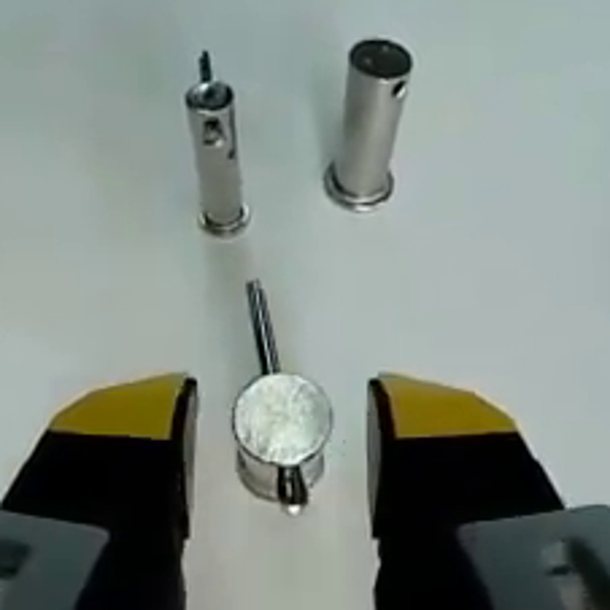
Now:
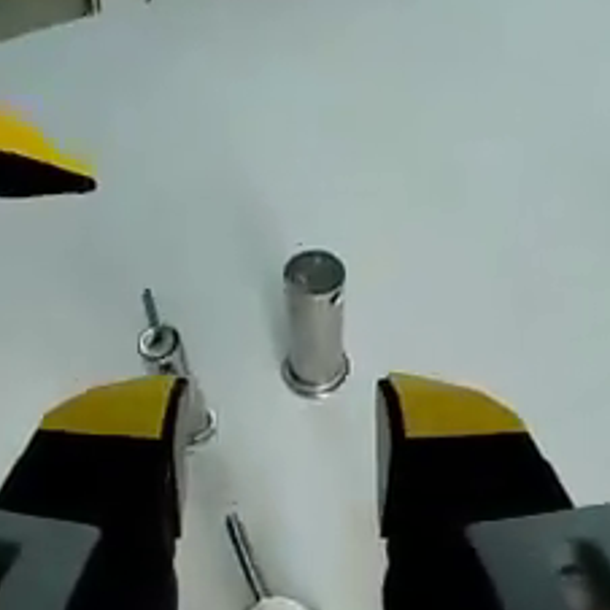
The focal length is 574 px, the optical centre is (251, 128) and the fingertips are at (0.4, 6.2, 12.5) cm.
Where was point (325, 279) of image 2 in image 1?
[390, 65]
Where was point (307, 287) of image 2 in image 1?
[371, 71]
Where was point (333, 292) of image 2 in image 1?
[397, 80]
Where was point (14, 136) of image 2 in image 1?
out of view
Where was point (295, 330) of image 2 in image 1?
[347, 135]
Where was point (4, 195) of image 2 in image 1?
out of view
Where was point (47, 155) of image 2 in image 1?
out of view
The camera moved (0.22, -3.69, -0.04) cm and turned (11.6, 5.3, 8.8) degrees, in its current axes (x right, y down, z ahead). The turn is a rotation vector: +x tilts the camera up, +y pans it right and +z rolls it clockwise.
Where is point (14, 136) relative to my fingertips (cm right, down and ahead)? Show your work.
Same point in image 1: out of view, so can't triangulate
Estimated depth ≈ 18.9 cm
Right of the camera ≈ -8.3 cm
Down from the camera ≈ 0.3 cm
From the fingertips = (right, down, depth) - fingertips = (-8.3, 0.3, 18.9) - (0.4, 6.2, 12.5) = (-8.7, -5.9, 6.4) cm
Between the fingers? no
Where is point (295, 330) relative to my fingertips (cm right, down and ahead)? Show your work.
Same point in image 1: (347, 135)
Lens distortion: too large to triangulate
Estimated depth ≈ 18.8 cm
Right of the camera ≈ 1.5 cm
Down from the camera ≈ 6.9 cm
From the fingertips = (right, down, depth) - fingertips = (1.5, 6.9, 18.8) - (0.4, 6.2, 12.5) = (1.1, 0.7, 6.3) cm
Between the fingers? no
